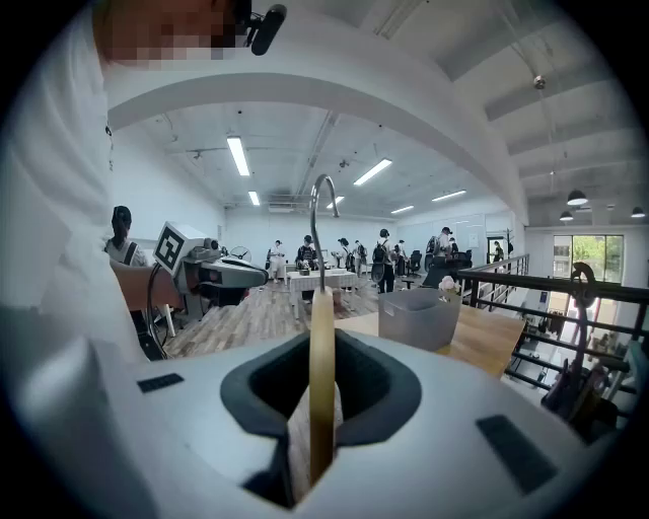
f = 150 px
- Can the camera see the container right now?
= yep
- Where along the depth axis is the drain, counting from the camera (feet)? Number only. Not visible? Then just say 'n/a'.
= n/a
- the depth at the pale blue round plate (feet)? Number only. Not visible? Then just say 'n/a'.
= n/a
